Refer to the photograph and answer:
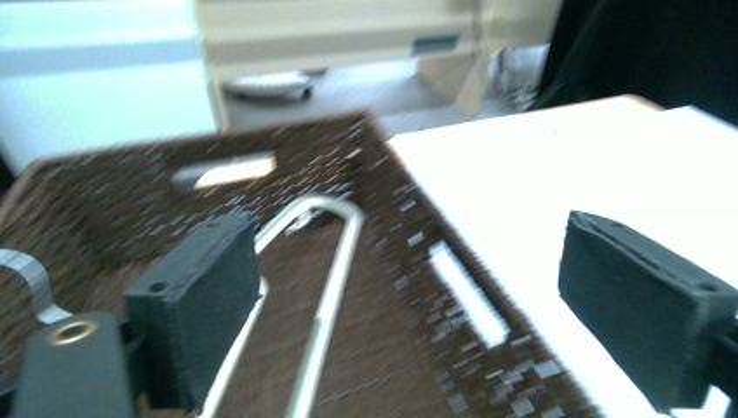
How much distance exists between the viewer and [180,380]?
0.206 ft

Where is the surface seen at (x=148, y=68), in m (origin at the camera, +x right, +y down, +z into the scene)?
(-0.700, -0.445, 1.190)

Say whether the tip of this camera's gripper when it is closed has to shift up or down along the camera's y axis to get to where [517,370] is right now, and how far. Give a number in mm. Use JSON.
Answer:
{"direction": "down", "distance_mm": 76}

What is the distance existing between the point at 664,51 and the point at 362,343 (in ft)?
4.788

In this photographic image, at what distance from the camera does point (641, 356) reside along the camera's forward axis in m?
0.071

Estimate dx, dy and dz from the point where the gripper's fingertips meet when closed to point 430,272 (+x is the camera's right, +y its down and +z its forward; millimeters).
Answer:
(35, 39, 161)

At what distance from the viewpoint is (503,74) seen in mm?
1986

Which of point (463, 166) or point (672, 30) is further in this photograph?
point (672, 30)

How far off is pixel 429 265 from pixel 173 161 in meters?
0.222

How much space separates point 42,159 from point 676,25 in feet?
5.200

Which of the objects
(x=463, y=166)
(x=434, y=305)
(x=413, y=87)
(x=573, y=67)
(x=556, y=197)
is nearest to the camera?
(x=434, y=305)

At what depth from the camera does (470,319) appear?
0.235 meters

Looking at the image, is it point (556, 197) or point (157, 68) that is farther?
point (157, 68)

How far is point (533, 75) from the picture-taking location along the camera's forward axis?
6.501ft

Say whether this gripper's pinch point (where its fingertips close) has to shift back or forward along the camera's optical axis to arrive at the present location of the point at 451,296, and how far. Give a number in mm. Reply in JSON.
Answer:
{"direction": "forward", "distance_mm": 139}

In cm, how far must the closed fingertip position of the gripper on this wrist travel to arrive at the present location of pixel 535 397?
13.2

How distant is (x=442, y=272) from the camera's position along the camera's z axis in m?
0.258

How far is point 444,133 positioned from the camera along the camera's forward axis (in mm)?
591

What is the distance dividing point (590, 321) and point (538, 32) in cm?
191.4

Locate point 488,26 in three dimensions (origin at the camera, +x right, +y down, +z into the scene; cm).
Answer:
(50.2, -77.0, 158.8)

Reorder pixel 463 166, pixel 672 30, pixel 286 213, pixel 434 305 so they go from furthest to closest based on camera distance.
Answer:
pixel 672 30, pixel 463 166, pixel 286 213, pixel 434 305

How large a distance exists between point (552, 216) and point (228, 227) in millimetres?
416

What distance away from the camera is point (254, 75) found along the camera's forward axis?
1.377m

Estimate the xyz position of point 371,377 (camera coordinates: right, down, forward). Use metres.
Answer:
(0.002, 0.123, 0.276)

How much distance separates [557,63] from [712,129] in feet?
3.369

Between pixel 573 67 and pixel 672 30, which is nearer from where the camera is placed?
pixel 672 30

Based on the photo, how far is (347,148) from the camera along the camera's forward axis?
36.2cm
